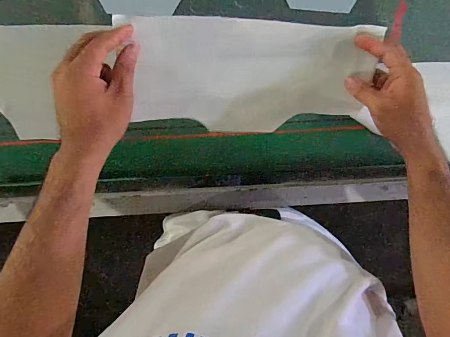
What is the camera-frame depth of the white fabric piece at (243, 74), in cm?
44.3
